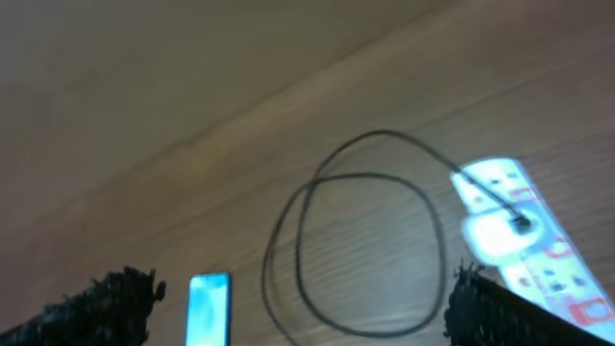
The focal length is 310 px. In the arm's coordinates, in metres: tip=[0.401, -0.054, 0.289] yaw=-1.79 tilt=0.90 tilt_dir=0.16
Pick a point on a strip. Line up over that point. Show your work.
Strip: at (519, 231)
Going straight down, the gripper lands at: (418, 296)
Gap right in the image ≈ 0.099 m
Gap up in the image ≈ 0.054 m
Image right, in the arm's axes = (cos(yaw), sin(yaw)) = (cos(-1.79), sin(-1.79)) = (-0.217, -0.976)
Image up, in the arm's axes = (-sin(yaw), cos(yaw)) = (0.976, -0.217)
Move = gap right × image right + gap up × image up = 0.099 × (-0.217, -0.976) + 0.054 × (0.976, -0.217) = (0.031, -0.108) m
Goal = tip + move = (0.401, -0.054) + (0.031, -0.108) = (0.432, -0.162) m
Length of the move = √(0.031² + (-0.108)²) = 0.112 m
Lined up before moving (within 0.02 m)? 0.112 ≥ 0.02, so no
